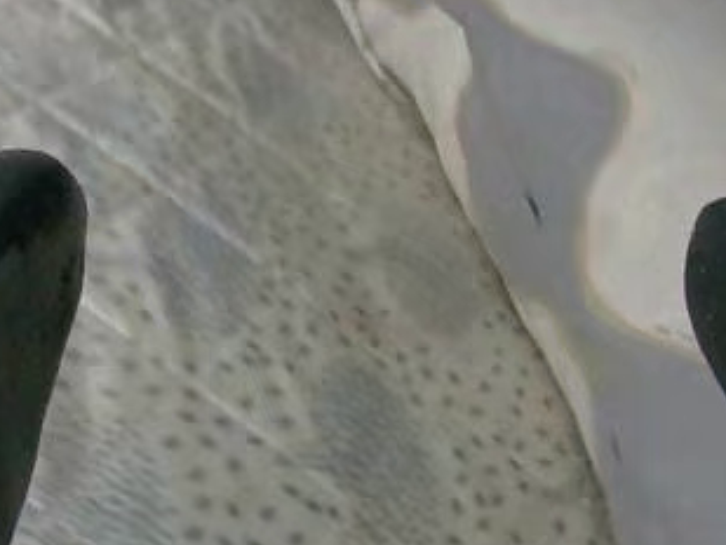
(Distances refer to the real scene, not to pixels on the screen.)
The distance of pixel (341, 527) from pixel (363, 264) is about 17.5 cm.
Measured from the camera, pixel (572, 48) sits behind pixel (341, 527) by 12.9 cm.
The distance from pixel (205, 191) to pixel (630, 85) is 26.1 cm.
Along the camera's viewing axis, pixel (710, 59) is 57.9 cm out.
Relative to the camera, pixel (363, 264) sits at a depth of 58.8 cm.
The straight-line distance between pixel (572, 48) and pixel (710, 59) is 8.3 cm.
The range from the camera to pixel (630, 85) is 56.3 cm.
